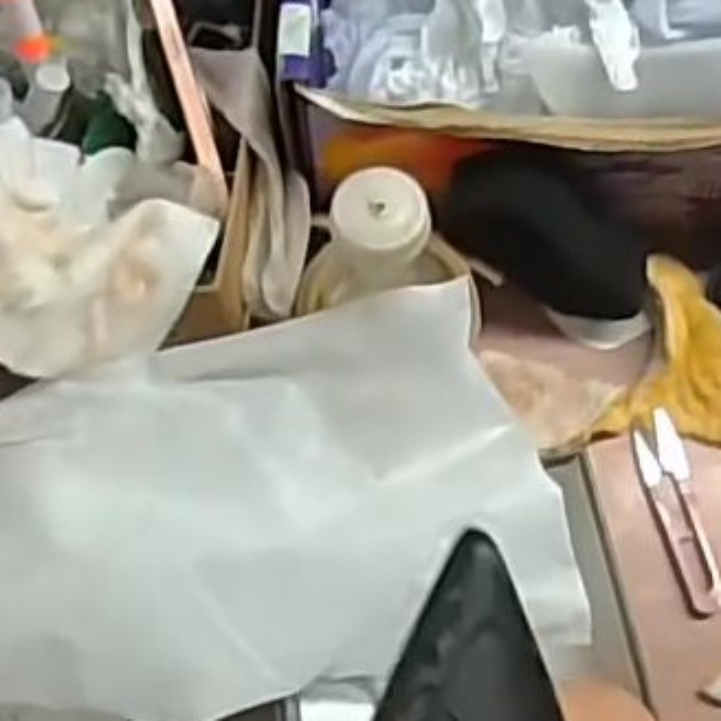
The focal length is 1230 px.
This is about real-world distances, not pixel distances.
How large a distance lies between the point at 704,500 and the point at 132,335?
302 mm

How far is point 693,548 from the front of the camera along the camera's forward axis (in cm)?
62.3

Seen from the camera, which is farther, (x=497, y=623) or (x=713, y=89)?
(x=713, y=89)

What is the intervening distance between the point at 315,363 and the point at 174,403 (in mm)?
65

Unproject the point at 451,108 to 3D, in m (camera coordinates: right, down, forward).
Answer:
(0.042, -0.117, 0.559)

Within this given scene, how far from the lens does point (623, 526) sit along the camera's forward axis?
0.631m

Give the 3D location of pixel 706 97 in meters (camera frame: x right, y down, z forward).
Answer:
(0.162, -0.122, 0.552)

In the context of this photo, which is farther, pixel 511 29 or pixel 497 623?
pixel 511 29

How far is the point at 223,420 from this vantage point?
548 mm

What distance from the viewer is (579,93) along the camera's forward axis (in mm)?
560

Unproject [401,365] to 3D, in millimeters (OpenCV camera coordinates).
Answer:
(18, 2, 528)

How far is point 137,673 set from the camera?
0.490 meters

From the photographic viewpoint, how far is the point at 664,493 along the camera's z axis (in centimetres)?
63.3

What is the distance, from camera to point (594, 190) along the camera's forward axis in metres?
0.603

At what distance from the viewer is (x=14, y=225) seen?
1.773ft

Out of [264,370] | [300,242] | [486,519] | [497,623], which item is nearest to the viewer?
[497,623]

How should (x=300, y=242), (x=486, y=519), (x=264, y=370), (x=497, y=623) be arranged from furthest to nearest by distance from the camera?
(x=300, y=242)
(x=264, y=370)
(x=486, y=519)
(x=497, y=623)

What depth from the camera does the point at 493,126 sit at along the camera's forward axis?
1.805ft

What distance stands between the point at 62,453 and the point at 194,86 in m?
0.189

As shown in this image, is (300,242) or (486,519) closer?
(486,519)

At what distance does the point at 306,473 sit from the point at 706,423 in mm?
233

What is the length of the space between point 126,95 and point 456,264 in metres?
0.184
